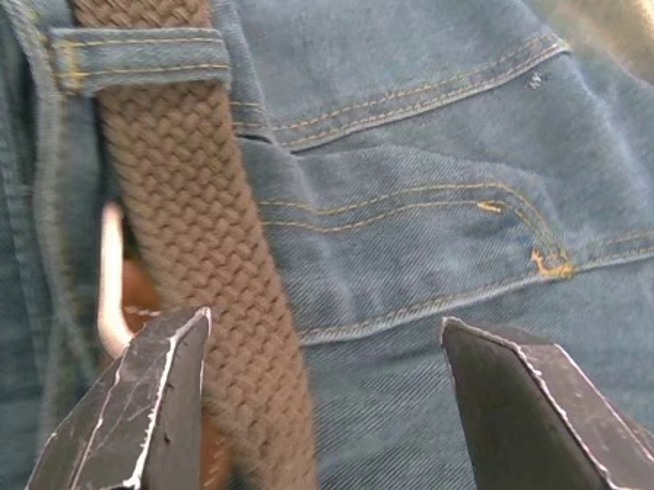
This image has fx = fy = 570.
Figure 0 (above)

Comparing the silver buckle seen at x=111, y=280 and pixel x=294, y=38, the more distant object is pixel x=294, y=38.
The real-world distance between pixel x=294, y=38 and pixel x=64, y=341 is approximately 5.0 inches.
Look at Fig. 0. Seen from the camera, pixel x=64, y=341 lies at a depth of 5.1 inches.
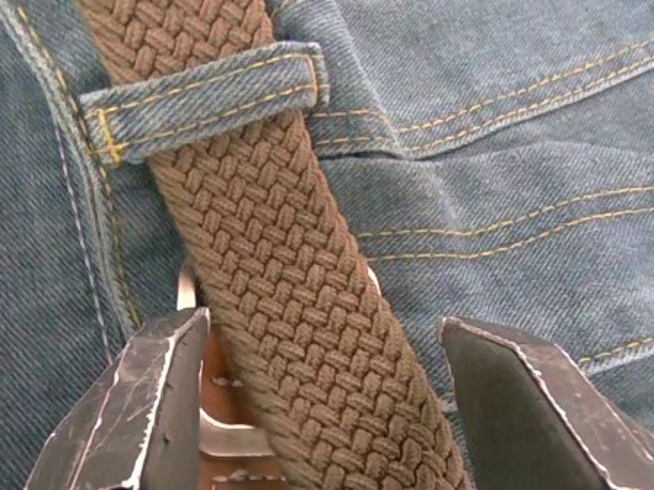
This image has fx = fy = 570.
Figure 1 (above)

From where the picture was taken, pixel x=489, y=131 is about 5.6 inches away.
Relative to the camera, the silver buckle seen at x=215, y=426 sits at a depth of 3.8 inches.
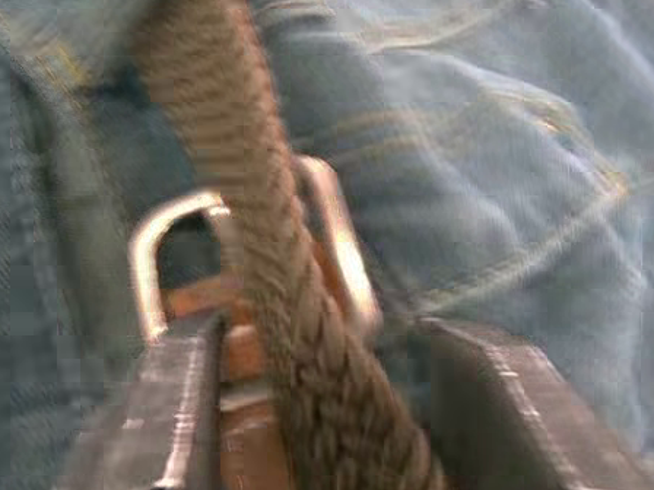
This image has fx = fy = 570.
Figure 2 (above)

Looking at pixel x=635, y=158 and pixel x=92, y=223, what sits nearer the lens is pixel x=92, y=223.
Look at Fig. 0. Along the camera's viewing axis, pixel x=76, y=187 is 5.2 inches out.
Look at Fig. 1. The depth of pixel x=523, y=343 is 3.1 inches.
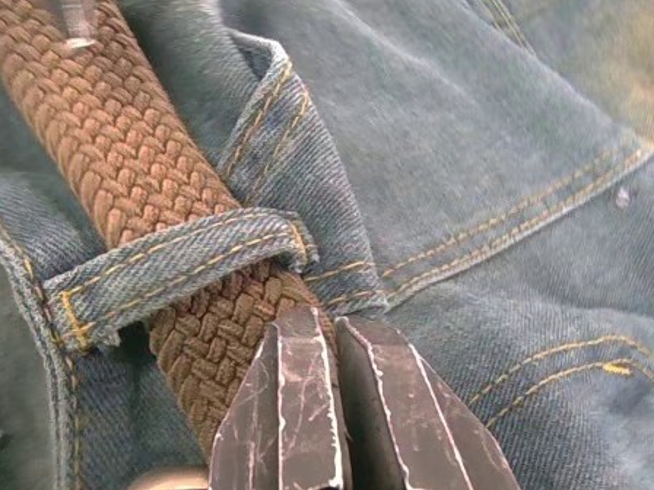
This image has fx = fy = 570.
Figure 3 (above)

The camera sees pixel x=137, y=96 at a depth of 4.7 inches.
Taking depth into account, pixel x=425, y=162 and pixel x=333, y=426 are 4.7 inches apart.
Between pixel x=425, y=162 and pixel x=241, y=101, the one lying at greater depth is pixel x=425, y=162.
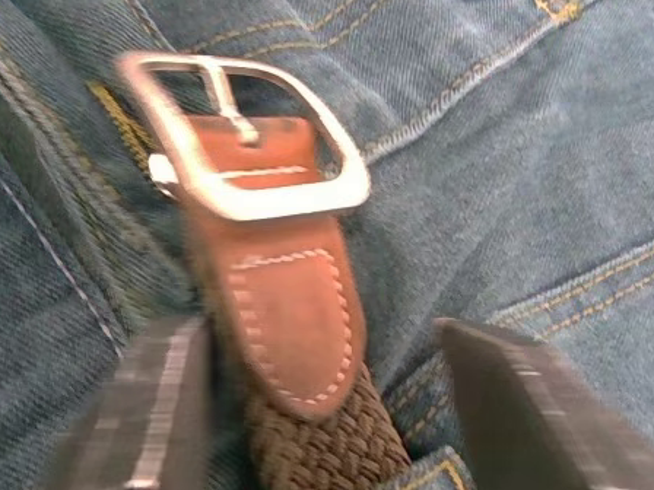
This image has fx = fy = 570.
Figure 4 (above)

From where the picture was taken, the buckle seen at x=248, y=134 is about 4.2 inches away.
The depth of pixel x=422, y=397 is 4.6 inches.
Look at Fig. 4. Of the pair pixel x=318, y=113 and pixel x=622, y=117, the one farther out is pixel x=622, y=117.
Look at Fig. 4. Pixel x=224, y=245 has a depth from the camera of 3.8 inches.
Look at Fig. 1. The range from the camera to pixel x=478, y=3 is 6.3 inches.
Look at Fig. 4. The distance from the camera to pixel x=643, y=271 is 6.1 inches.
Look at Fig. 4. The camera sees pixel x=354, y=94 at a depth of 5.5 inches.
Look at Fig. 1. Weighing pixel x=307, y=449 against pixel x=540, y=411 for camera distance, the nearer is pixel x=540, y=411.
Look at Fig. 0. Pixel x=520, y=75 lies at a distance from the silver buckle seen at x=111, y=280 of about 7.2 inches.
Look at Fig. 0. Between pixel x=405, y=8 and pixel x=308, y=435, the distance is 6.7 inches.
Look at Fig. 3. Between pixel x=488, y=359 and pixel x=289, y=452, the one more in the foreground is pixel x=289, y=452.
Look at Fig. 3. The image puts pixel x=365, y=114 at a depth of 6.8 inches.
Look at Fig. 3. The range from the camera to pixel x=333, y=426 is 2.5 inches.
